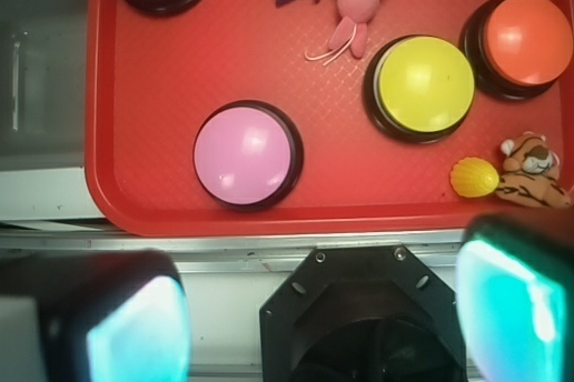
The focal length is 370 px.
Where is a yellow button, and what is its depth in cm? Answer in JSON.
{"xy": [425, 82], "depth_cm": 25.5}
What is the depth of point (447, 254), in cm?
28.3
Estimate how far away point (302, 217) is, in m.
0.278
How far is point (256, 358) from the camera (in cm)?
27.8
